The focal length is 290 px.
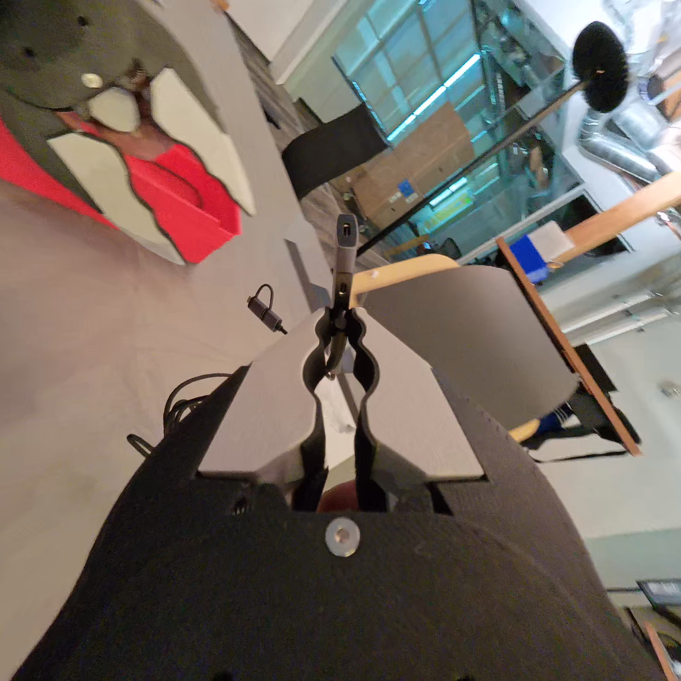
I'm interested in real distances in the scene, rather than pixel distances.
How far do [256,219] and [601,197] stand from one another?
13.821ft

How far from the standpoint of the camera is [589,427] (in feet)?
4.527

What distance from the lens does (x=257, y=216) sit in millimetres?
697

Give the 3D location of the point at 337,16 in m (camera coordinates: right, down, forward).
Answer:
(-0.046, -4.387, 3.869)

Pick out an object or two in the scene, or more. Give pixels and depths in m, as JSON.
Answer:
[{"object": "slim grey hub", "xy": [345, 243], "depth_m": 0.114}, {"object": "small adapter", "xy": [263, 308], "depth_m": 0.244}]

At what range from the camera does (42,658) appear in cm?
4.0

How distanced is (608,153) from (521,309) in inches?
143.38

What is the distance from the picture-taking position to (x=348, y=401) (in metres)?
0.628

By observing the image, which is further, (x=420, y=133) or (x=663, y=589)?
(x=420, y=133)

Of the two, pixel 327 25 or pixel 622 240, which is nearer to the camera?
pixel 622 240

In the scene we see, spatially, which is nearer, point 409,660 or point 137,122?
point 409,660

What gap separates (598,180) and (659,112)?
62.4cm

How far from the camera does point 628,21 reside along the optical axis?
203.6 centimetres

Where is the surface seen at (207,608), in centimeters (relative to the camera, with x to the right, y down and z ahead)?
(-1.9, 3.9, 4.2)

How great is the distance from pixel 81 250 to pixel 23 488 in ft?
0.846

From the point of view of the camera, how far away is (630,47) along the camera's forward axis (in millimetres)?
2104

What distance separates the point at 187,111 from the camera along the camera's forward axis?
0.581ft

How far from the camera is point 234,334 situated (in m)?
0.465
